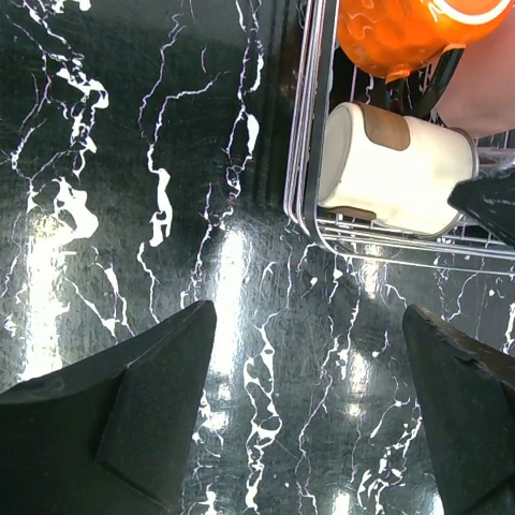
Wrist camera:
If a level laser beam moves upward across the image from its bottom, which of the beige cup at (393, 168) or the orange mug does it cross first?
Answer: the beige cup
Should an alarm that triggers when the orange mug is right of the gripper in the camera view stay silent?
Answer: no
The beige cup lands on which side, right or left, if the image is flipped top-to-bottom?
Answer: right
